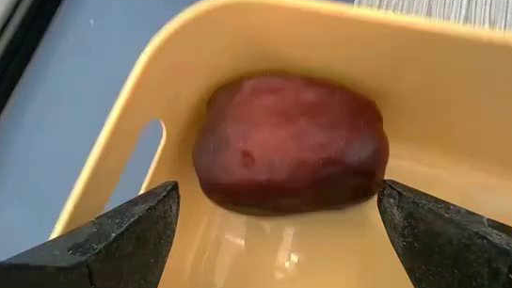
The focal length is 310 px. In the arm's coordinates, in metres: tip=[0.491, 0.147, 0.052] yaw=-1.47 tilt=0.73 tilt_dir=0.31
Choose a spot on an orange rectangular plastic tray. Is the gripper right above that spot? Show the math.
Orange rectangular plastic tray: pixel (443, 94)
Going straight down, the gripper lands at: (285, 196)
Error right in the image ≈ 0.058 m
Error up in the image ≈ 0.033 m
Image right, in the arm's axes = (cos(yaw), sin(yaw)) = (cos(-1.47), sin(-1.47)) = (0.101, -0.995)
Image up, in the arm's axes = (-sin(yaw), cos(yaw)) = (0.995, 0.101)
Move = error right · image right + error up · image up = 0.058 · (0.101, -0.995) + 0.033 · (0.995, 0.101) = (0.039, -0.054) m
Goal = tip + move = (0.491, 0.147) + (0.039, -0.054) = (0.530, 0.093) m
Distance to move = √(0.039² + (-0.054)²) = 0.067 m
Lined up (within 0.02 m)? 0.067 ≥ 0.02, so no
